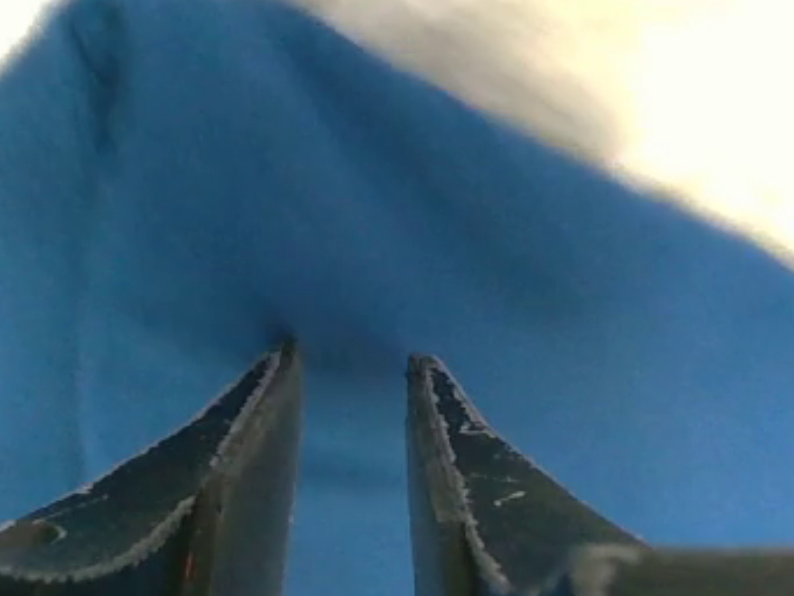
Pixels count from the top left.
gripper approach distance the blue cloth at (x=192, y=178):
23 millimetres
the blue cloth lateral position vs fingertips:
26 millimetres left
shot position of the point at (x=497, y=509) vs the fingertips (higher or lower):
lower
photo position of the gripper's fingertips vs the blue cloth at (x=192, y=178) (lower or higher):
lower
